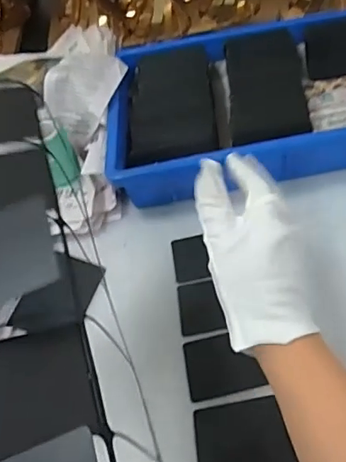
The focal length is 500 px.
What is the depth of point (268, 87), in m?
0.580
